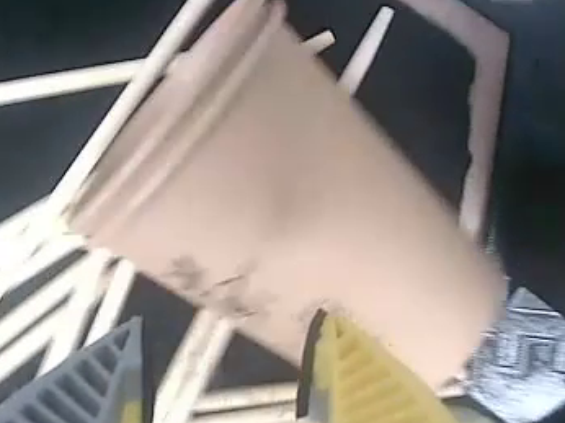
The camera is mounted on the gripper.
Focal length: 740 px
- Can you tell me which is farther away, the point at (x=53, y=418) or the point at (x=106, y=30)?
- The point at (x=106, y=30)
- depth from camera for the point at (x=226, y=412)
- ~24.1cm
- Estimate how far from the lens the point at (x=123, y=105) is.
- ~23.8cm
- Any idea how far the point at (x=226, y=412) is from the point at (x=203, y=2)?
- ~13.2cm
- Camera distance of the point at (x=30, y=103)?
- ~24.0cm
